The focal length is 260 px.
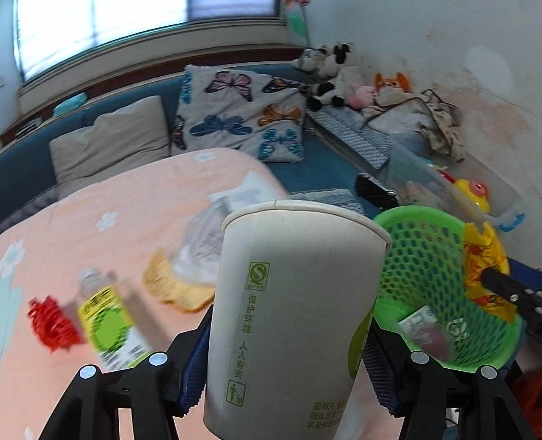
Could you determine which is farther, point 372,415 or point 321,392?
point 372,415

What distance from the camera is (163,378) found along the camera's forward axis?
2.48 inches

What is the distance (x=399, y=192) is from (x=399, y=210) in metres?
0.477

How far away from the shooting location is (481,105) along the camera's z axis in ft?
1.906

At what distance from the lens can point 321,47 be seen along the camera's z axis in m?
1.187

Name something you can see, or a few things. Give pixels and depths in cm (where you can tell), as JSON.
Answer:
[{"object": "red scrap", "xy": [53, 323]}, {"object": "clear bag", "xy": [200, 244]}, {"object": "small bottle", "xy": [109, 319], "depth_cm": 19.4}, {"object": "peach-covered table", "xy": [59, 228]}, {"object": "white paper cup", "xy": [296, 319], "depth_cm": 6.9}]

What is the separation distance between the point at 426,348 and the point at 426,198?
46.1 cm

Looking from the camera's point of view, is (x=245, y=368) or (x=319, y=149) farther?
(x=319, y=149)

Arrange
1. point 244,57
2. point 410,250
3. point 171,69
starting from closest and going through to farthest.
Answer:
point 410,250 < point 171,69 < point 244,57

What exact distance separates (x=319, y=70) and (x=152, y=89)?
806 mm

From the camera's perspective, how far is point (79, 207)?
388 mm

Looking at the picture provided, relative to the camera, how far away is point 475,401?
4.3 centimetres

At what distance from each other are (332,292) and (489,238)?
0.167m

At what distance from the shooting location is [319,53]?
1.097m

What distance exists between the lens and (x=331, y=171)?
101.2 cm

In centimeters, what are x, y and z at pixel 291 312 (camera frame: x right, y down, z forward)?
(0.6, 2.7, 7.0)

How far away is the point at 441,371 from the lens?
0.057 m

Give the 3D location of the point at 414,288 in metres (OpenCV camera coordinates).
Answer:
(0.282, 0.130, 0.434)
